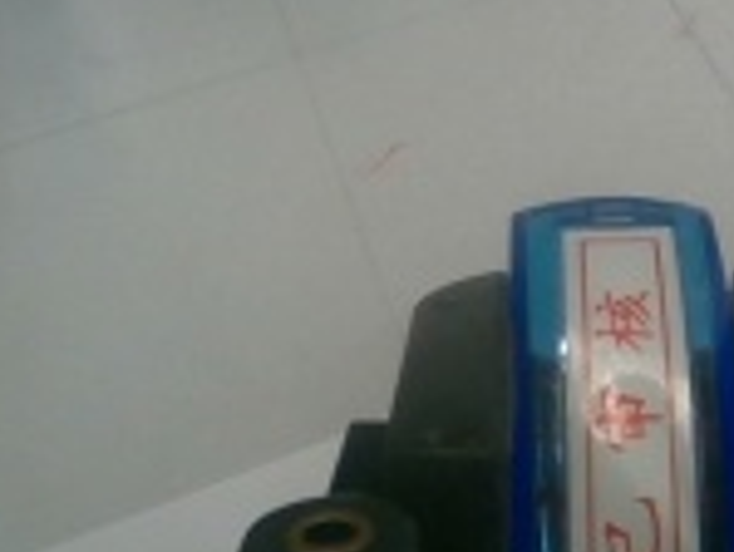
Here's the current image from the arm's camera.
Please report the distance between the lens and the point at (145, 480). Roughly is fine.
22cm
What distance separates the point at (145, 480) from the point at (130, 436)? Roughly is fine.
1cm
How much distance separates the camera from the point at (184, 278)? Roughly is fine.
24cm
